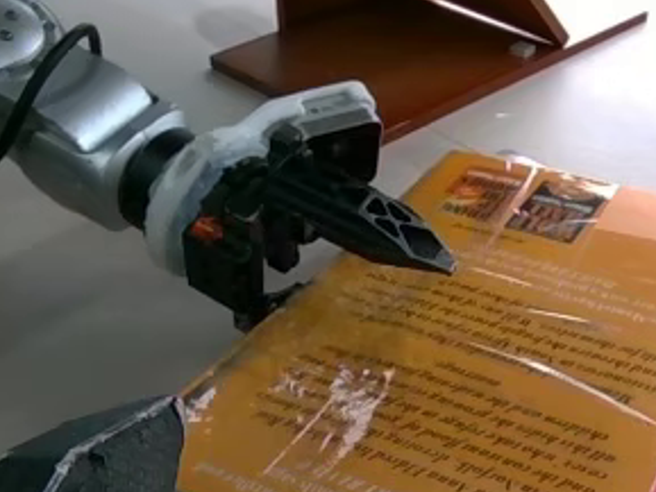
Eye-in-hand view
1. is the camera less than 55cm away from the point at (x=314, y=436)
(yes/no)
Yes.
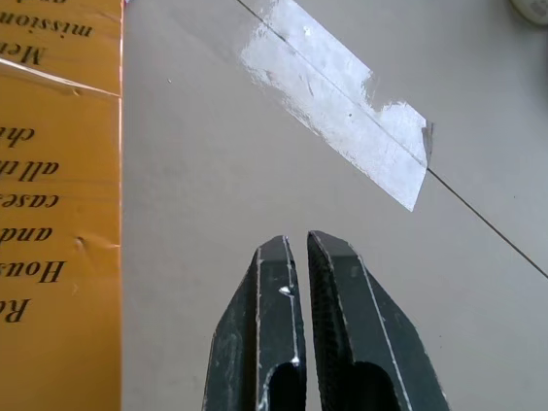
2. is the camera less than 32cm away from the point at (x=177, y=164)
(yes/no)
Yes.
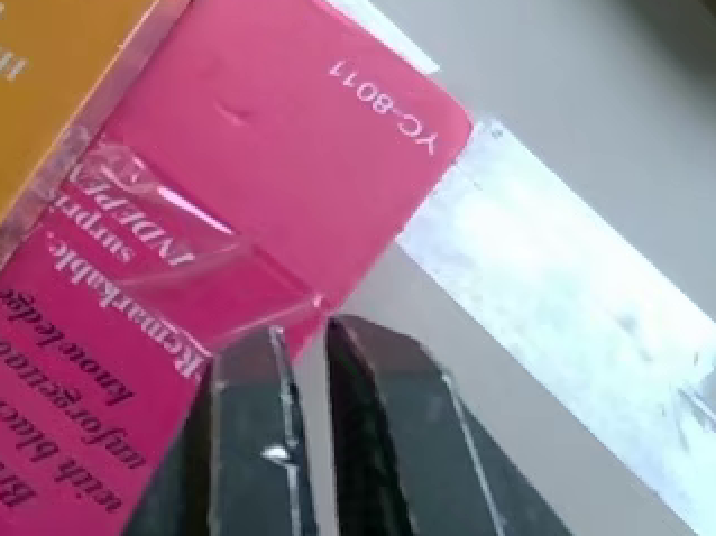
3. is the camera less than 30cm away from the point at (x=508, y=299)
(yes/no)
Yes.
